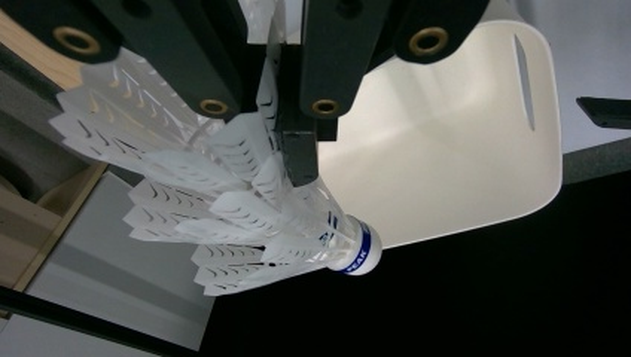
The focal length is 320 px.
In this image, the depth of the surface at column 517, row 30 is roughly 18.6 cm.
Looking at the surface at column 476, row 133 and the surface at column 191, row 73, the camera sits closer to the surface at column 191, row 73.
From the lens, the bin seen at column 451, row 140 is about 33.4 cm away.
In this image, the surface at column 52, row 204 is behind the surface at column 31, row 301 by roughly 58.8 cm.
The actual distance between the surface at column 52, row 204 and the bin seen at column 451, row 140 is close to 164.0 cm.
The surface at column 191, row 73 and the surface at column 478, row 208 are 28.0 cm apart.
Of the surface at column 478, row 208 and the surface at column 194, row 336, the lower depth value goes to the surface at column 478, row 208.
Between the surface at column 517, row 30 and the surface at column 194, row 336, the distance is 156.1 cm.
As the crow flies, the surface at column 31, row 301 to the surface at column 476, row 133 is 102.5 cm.
